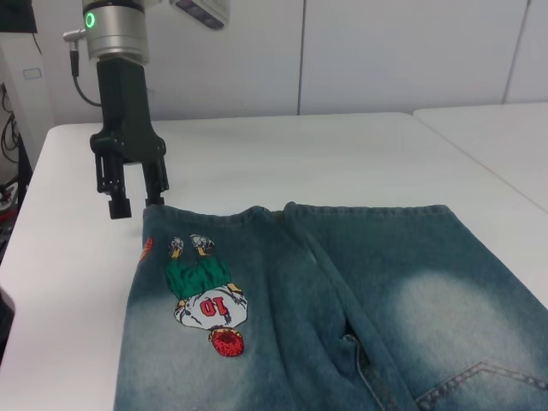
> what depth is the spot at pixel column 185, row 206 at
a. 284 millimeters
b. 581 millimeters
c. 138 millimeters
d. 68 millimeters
b.
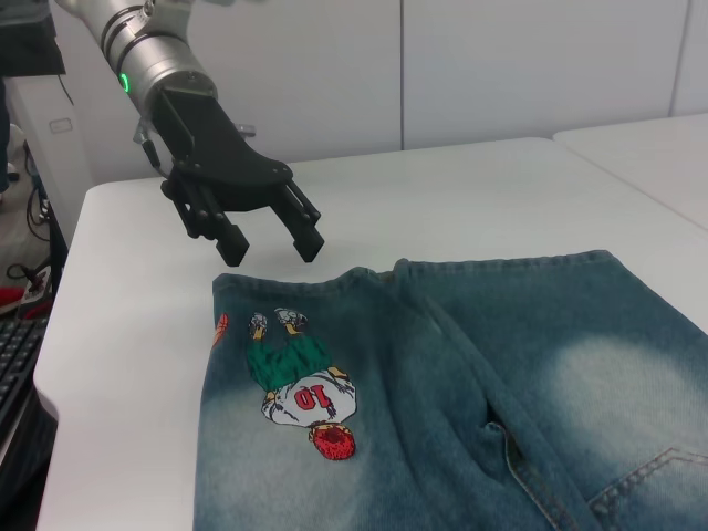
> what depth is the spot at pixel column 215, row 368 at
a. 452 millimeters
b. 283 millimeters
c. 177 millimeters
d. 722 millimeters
a.
